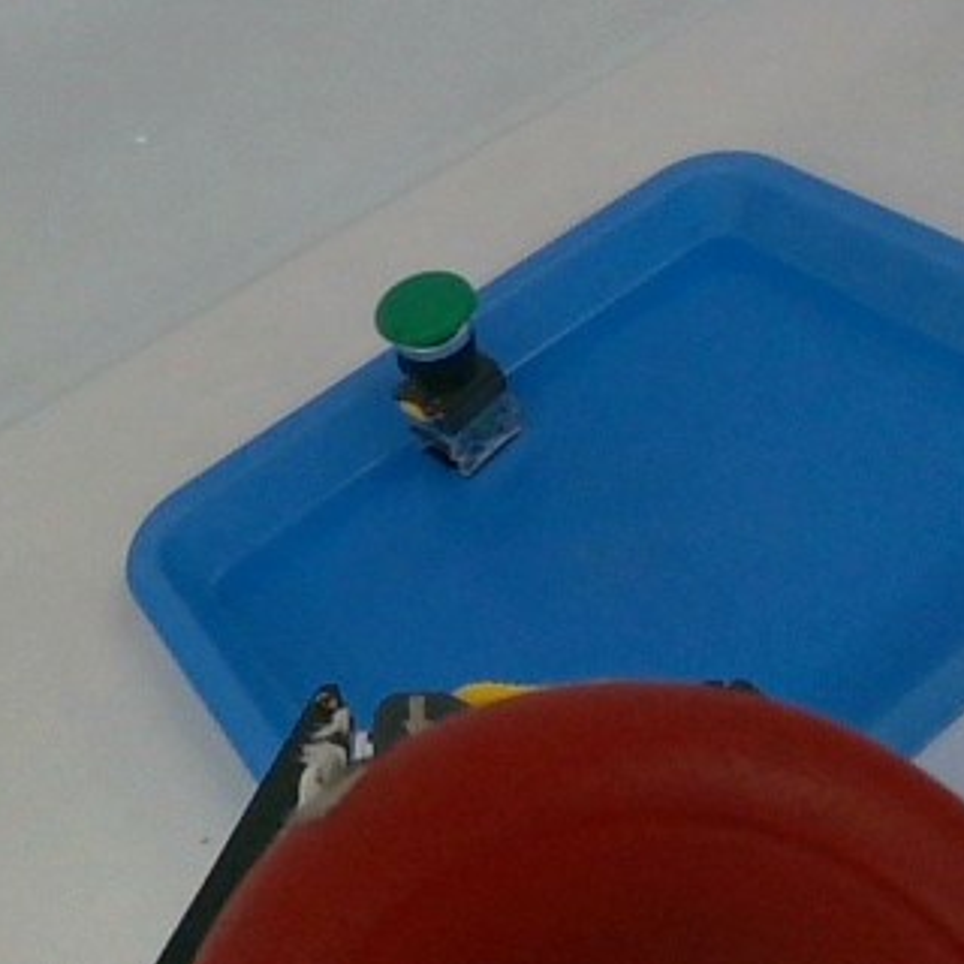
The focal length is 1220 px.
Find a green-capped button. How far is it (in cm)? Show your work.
Position in the image: (429, 308)
Edge pixels: (380, 334), (471, 288)
Size in pixels = √((471 - 380)² + (334 - 288)²) = 102 px
Real size ≈ 3.7 cm
Depth = focal length × real size / size in pixels = 1220 × 3.7 / 102 = 44.3 cm
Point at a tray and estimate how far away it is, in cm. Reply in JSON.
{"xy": [835, 453], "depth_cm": 44.2}
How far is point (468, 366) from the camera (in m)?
0.453
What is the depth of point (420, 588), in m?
0.447
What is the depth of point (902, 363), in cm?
46.4
